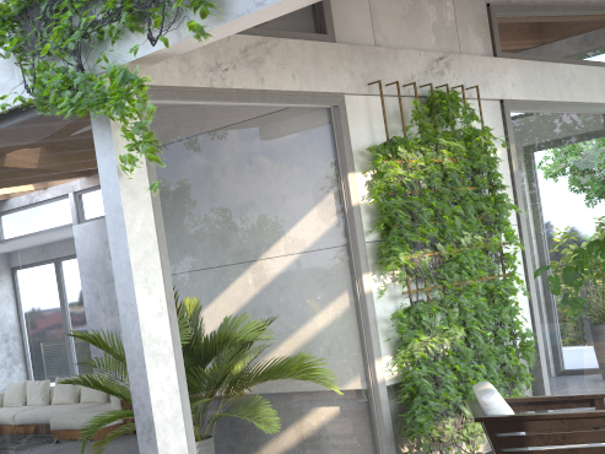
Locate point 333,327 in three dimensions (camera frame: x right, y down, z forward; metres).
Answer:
(0.19, 0.62, 6.81)

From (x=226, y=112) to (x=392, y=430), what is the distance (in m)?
2.33

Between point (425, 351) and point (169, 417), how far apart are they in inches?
87.1

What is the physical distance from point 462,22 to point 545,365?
2.69 meters

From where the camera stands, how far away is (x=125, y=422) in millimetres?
5792

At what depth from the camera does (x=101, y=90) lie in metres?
5.34

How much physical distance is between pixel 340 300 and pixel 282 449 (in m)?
1.09

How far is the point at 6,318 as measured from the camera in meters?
6.44

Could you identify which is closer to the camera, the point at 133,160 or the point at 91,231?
the point at 133,160

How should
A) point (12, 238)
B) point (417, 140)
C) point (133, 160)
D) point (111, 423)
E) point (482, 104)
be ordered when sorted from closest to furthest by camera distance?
point (133, 160)
point (111, 423)
point (12, 238)
point (417, 140)
point (482, 104)

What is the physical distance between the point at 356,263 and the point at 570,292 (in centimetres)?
282

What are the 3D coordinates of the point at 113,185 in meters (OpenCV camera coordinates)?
(-0.98, -0.21, 5.59)

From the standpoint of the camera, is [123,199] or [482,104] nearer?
[123,199]

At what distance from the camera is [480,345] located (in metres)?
7.70

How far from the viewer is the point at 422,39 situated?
26.2 ft

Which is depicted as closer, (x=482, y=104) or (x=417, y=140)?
(x=417, y=140)

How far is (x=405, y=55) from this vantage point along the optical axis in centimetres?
772

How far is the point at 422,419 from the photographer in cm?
698

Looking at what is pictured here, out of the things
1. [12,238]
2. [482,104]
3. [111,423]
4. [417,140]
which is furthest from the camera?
[482,104]

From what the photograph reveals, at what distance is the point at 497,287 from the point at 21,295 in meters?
3.42

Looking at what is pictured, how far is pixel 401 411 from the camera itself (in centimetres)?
731

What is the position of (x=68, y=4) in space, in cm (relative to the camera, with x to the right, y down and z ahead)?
(-119, -113, 553)

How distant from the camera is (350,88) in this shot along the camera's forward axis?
7189 mm
